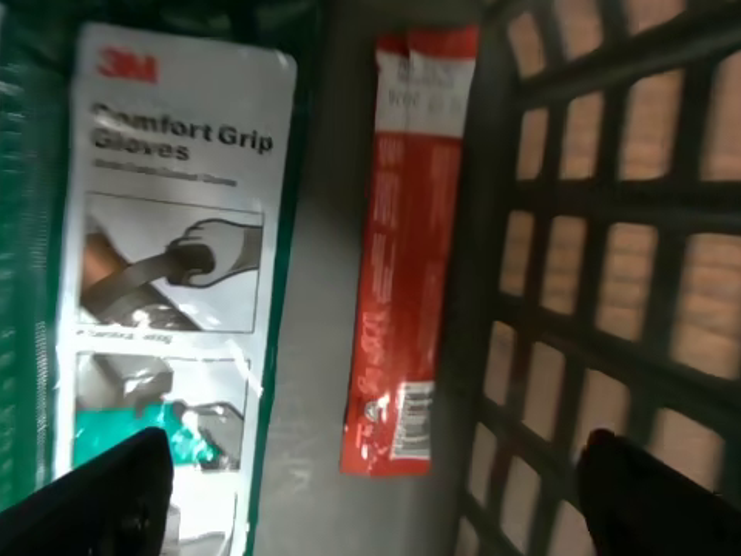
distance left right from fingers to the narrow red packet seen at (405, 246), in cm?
1.3 cm to the right.
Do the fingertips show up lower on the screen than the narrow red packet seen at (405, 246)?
Yes.
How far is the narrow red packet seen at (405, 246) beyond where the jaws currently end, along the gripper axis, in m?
0.090 m.
